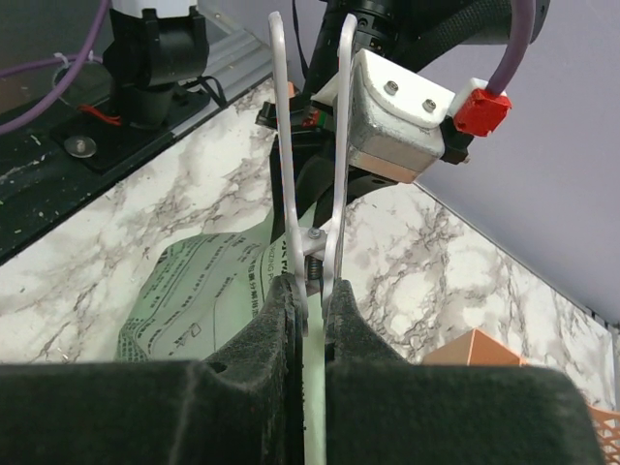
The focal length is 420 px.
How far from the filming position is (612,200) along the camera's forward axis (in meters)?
0.601

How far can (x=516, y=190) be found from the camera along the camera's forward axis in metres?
0.660

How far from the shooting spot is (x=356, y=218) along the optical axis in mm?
577

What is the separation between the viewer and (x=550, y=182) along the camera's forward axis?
2.059ft

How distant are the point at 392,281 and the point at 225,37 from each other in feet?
1.548

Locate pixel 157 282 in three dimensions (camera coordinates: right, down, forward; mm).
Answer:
(-114, 37, 322)

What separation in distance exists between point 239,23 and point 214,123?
0.820ft

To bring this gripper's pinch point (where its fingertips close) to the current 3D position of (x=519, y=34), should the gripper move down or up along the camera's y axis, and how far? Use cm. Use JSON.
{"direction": "up", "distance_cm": 8.9}

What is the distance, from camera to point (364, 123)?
0.540ft

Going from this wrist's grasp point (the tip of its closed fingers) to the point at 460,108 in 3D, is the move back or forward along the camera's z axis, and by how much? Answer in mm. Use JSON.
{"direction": "forward", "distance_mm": 25}

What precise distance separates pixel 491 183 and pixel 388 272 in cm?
26.9

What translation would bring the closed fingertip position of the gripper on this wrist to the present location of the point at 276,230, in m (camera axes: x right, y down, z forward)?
(-0.028, -0.022, 0.161)

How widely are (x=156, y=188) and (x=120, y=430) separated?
0.477 m

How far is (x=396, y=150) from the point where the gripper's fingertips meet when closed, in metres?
0.065

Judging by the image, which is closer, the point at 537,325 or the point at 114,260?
the point at 114,260

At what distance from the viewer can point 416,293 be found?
545 mm

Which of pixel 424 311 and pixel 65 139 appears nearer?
pixel 65 139

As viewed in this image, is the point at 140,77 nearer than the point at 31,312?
No

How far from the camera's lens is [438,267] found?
589 millimetres

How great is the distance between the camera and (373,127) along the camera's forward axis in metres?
0.162

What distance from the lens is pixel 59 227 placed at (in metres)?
0.411

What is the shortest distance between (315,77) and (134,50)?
0.822 ft

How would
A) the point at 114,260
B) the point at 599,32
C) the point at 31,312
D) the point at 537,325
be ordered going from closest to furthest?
the point at 31,312
the point at 114,260
the point at 599,32
the point at 537,325

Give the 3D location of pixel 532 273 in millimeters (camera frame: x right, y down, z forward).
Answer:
(368, 68, 671)

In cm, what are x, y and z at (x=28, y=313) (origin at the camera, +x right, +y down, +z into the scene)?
(-23.4, 6.7, 36.1)

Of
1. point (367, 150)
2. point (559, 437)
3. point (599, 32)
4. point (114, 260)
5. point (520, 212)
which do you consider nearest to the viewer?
point (559, 437)

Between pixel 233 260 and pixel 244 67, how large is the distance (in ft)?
1.446
